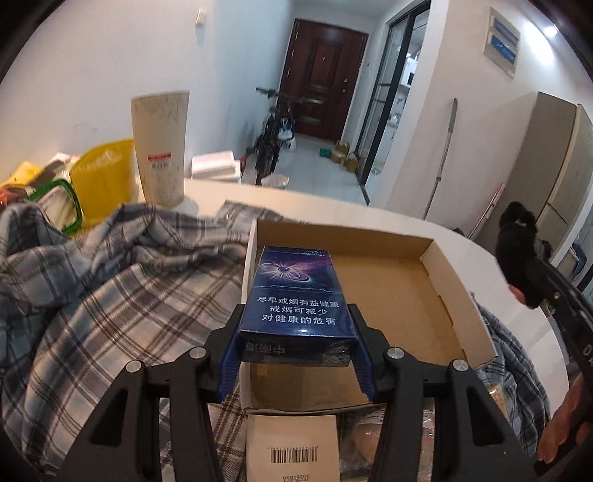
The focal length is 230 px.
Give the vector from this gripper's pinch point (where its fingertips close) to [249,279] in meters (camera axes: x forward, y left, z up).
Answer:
(0.048, 0.037, 0.012)

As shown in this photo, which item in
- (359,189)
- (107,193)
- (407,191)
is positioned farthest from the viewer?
(359,189)

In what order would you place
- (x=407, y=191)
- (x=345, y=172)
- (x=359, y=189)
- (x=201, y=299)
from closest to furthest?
(x=201, y=299) → (x=407, y=191) → (x=359, y=189) → (x=345, y=172)

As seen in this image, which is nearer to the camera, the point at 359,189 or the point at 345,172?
the point at 359,189

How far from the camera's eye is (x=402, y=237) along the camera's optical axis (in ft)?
0.879

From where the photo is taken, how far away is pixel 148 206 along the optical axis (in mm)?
226

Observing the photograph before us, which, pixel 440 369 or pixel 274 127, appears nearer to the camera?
pixel 440 369

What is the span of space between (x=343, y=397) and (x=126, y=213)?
0.285 metres

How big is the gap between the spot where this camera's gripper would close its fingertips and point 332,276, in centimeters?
2.9

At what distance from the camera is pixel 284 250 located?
0.158m

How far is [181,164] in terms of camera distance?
0.926 feet

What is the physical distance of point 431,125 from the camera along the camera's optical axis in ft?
3.457

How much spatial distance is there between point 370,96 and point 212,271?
10.239 feet

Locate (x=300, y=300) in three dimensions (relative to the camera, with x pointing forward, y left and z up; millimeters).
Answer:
(107, -2, -24)

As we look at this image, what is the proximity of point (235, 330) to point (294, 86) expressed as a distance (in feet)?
13.454

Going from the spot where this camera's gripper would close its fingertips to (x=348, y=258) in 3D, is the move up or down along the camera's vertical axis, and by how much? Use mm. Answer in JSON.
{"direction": "up", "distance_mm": 25}

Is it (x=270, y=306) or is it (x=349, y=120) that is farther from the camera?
(x=349, y=120)

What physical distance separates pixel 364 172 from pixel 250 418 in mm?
2657

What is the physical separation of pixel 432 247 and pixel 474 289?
0.144 m

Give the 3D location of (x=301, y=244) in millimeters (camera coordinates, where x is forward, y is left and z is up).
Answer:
(259, -6, 7)

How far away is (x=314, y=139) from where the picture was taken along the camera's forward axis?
12.132 feet

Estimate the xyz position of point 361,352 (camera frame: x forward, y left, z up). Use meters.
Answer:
(0.077, -0.025, -0.039)

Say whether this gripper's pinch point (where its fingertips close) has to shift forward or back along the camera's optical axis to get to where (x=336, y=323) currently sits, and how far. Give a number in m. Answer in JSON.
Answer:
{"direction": "back", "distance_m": 0.037}

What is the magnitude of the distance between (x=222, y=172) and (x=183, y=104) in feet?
3.323

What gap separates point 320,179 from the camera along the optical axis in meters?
2.381

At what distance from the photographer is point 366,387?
0.221 ft

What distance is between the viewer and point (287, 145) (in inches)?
100.36
